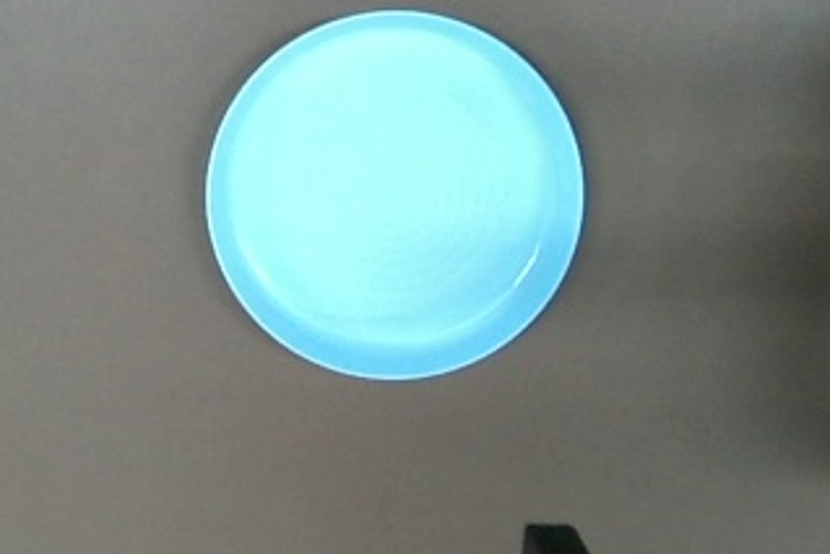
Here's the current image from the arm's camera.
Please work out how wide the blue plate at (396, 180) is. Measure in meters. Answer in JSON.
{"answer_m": 0.185}

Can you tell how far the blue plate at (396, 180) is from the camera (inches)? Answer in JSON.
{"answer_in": 19.9}

